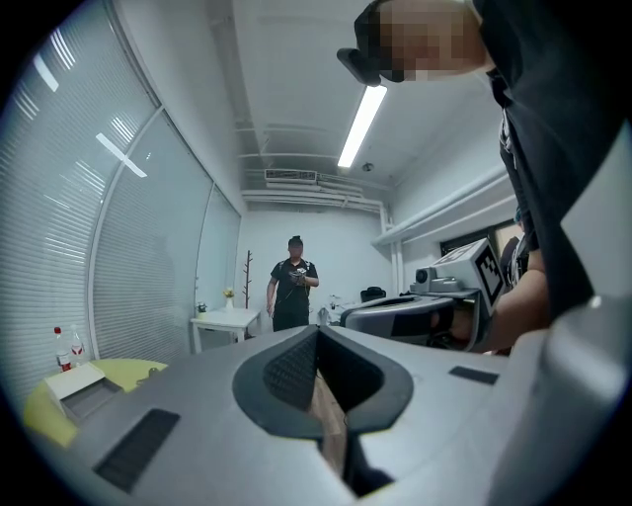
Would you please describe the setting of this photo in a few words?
Indoor room with white walls
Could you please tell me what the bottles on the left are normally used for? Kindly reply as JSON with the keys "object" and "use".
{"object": "bottles", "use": "holding drinks or other liquids"}
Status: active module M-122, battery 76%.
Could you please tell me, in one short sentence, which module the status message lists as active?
The active module is M-122.
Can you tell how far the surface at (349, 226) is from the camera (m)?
3.27
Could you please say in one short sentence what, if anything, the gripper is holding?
The gripper doesn't clearly appear to be holding anything, though a brown strip is visible between its dark jaws.
